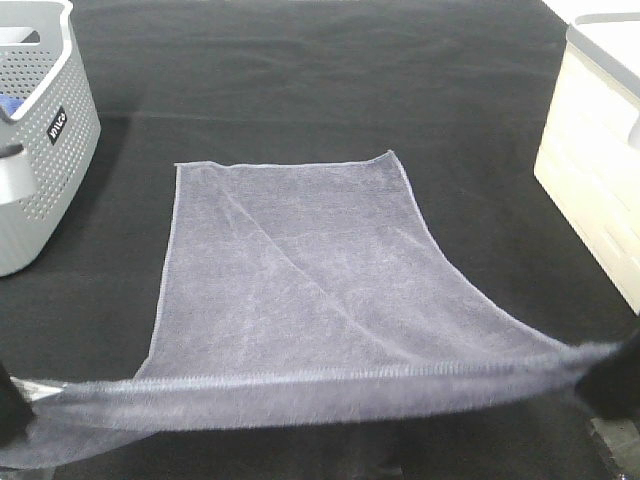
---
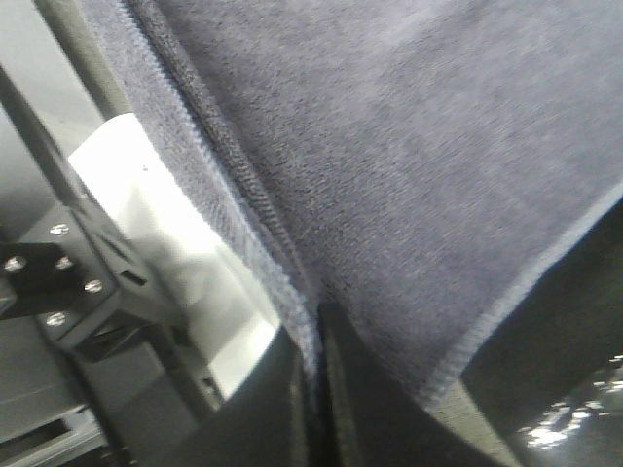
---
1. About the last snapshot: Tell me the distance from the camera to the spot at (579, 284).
28.5 cm.
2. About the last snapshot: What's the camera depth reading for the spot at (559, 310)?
28.8 cm.
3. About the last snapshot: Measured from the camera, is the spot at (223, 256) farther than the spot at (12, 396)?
Yes.
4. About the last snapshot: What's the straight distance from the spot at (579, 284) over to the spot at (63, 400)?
40.5 cm.
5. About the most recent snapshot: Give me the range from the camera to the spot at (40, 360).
41.5 cm.
